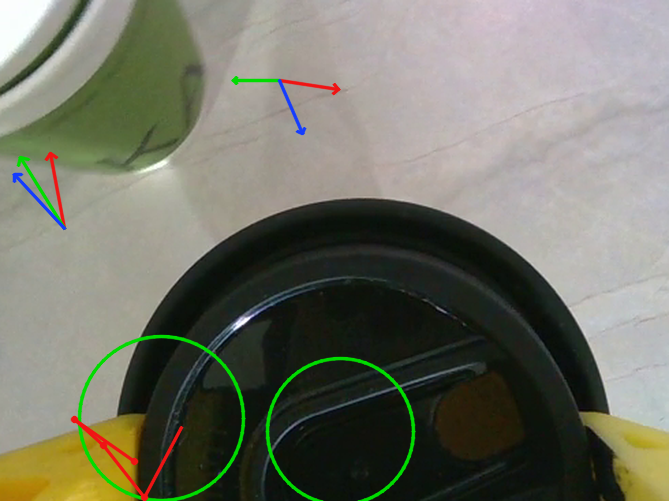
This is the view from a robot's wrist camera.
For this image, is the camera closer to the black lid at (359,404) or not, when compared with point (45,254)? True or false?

True.

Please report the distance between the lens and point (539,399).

0.08 meters.

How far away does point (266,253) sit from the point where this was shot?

0.10 meters.

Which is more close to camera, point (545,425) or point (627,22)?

Point (545,425).

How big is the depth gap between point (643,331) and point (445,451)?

0.12 meters.

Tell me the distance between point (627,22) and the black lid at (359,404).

0.20 meters.

